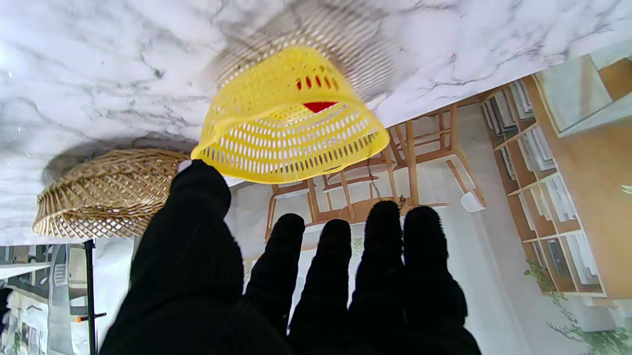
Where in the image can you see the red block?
[320,105]

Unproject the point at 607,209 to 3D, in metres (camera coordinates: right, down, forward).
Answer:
(0.599, 0.043, 0.532)

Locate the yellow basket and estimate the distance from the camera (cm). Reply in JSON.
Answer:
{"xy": [277, 133], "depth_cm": 33.6}

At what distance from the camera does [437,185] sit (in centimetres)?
68.0

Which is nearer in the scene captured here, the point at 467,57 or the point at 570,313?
the point at 467,57

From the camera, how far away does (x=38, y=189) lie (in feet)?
1.357

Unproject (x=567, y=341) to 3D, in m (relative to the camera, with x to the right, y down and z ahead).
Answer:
(0.504, 0.299, 0.516)

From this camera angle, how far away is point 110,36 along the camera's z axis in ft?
0.596

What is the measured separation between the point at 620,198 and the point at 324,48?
688mm

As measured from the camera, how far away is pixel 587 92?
0.593m

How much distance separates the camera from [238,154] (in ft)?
0.971

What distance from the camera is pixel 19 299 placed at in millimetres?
1846

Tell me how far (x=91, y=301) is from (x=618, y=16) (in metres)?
1.446

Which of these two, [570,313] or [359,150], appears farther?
[570,313]

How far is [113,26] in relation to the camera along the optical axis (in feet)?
0.577

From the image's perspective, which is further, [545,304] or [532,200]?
[532,200]

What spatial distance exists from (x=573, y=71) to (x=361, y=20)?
2.366 ft

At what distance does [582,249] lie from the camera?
21.46 inches

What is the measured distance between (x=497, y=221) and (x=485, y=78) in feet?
1.449
